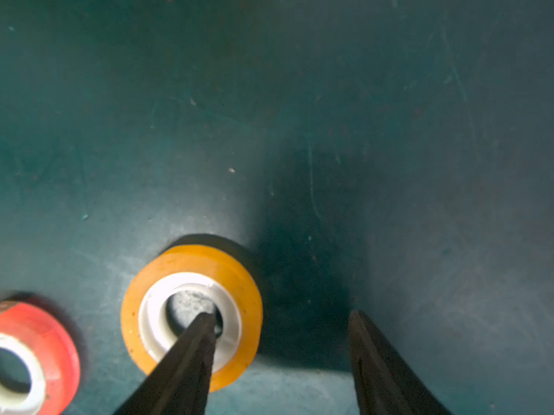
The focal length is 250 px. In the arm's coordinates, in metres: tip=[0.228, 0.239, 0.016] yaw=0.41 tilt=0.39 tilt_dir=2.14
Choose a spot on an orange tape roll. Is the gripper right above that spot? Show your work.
Orange tape roll: pixel (198, 268)
Spot straight below the gripper: (276, 319)
Gap right in the image ~ -0.028 m
Gap up in the image ~ 0.023 m
Image right, in the arm's axes = (cos(yaw), sin(yaw)) = (cos(0.41), sin(0.41)) = (0.917, 0.399)
Image up, in the arm's axes = (-sin(yaw), cos(yaw)) = (-0.399, 0.917)
Move = gap right * image right + gap up * image up = -0.028 * (0.917, 0.399) + 0.023 * (-0.399, 0.917) = (-0.035, 0.010) m
Target = tip + move = (0.228, 0.239) + (-0.035, 0.010) = (0.193, 0.249) m
Length of the move = sqrt((-0.035)**2 + 0.010**2) = 0.036 m
Lined up (within 0.02 m)? 0.036 >= 0.02, so no
